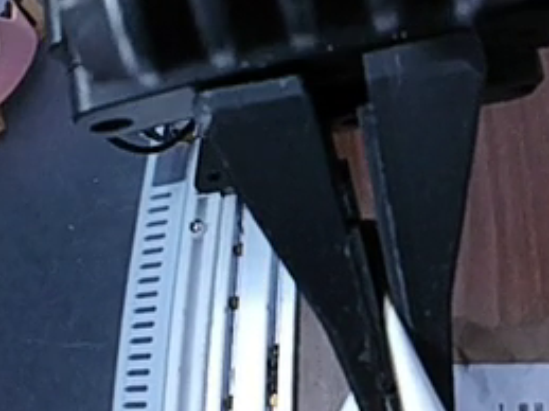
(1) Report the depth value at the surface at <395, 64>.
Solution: It's about 4.4 inches away.
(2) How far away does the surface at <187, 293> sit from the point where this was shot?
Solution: I'd say 18.9 inches.
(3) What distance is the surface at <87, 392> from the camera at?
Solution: Its depth is about 18.6 inches.
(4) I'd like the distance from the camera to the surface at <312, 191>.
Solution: Maybe 4.7 inches.
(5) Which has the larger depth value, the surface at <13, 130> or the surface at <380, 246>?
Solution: The surface at <13, 130> is farther.
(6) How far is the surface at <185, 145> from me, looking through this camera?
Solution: I'd say 21.4 inches.
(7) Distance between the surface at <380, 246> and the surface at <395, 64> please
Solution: It's about 1.3 inches.
